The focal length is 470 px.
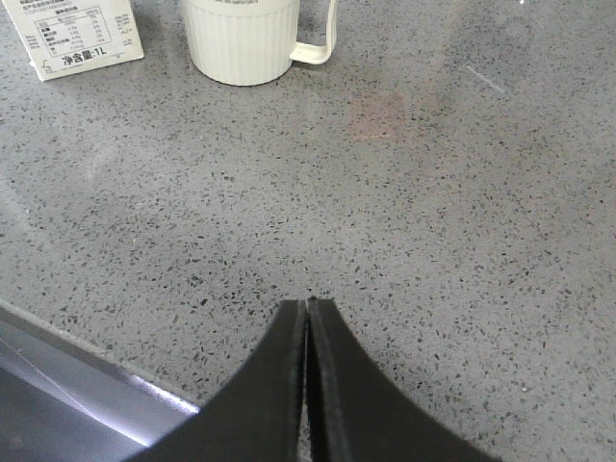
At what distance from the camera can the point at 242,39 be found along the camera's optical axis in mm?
299

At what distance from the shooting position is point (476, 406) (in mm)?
214

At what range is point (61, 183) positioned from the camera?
270 mm

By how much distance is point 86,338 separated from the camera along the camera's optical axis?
222 millimetres

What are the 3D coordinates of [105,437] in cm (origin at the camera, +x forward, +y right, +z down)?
(20.6, -8.6, 9.4)

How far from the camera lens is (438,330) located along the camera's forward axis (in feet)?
0.77

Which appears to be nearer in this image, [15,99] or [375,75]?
[15,99]

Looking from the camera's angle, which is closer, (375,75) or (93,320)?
(93,320)

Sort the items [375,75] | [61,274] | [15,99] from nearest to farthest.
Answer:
[61,274] < [15,99] < [375,75]

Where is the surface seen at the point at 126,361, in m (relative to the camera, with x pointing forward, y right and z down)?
(0.217, -0.081, 0.064)

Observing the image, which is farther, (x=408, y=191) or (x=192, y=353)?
(x=408, y=191)

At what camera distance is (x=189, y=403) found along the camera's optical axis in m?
0.21

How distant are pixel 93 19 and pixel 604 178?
1.111 feet

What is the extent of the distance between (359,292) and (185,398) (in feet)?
0.32

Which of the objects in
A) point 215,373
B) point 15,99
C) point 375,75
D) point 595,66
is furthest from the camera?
point 595,66

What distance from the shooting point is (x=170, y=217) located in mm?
263

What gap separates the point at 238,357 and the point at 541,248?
0.581 feet

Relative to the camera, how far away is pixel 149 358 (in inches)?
8.59

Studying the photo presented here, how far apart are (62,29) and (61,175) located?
0.10 m

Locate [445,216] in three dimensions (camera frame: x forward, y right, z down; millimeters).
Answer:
(277, 82, -2)

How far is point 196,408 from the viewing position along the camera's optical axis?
211 mm

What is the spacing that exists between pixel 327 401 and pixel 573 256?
244 mm

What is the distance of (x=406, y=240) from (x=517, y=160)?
0.10 meters
